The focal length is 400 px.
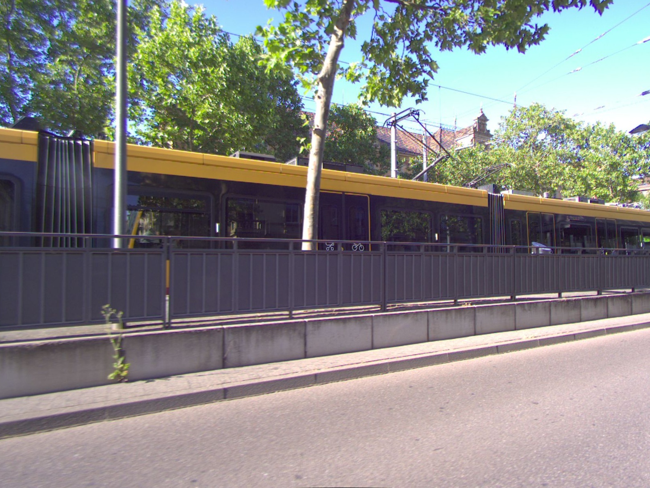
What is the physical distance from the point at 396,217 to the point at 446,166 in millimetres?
25346

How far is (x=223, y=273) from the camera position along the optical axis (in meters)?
4.67

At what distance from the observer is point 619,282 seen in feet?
28.7

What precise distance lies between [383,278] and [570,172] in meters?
40.5

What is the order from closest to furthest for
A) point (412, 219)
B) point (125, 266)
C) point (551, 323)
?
point (125, 266), point (551, 323), point (412, 219)

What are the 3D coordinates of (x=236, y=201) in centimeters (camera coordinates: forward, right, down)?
(1053, -229, -107)

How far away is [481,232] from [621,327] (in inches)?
201

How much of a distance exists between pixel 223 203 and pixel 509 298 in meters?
7.28

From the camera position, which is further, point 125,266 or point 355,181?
point 355,181

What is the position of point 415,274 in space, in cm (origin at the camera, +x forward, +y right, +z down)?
(594, 137, 44)

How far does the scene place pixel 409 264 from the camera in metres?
5.88

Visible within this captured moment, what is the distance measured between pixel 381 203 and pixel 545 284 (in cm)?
430

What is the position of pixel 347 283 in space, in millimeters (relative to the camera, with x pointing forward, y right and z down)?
(5449, 310, 517)

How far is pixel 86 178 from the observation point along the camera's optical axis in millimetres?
7236

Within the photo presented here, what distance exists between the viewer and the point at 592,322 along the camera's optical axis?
7331mm

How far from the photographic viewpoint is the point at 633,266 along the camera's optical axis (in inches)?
358

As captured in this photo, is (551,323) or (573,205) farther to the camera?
(573,205)

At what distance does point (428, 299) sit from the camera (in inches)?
243

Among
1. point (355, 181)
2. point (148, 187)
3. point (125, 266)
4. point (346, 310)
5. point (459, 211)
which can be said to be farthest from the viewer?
point (459, 211)

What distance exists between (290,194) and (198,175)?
196 centimetres

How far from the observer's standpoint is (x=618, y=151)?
27.9 meters

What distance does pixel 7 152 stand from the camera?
694 centimetres

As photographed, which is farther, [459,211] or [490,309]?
[459,211]
